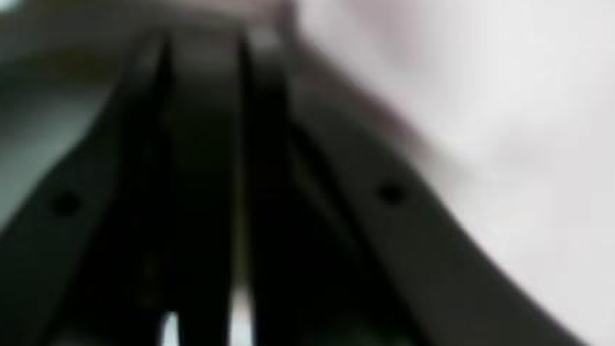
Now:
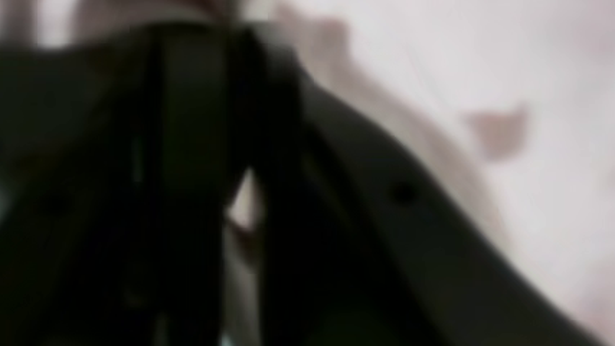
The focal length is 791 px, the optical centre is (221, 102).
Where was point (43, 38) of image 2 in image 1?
out of view
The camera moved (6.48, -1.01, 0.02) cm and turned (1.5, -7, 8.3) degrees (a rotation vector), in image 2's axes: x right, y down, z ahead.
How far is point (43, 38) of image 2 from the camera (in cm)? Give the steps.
Same point in image 1: out of view, so can't triangulate
Depth by eye ≈ 12.5 cm
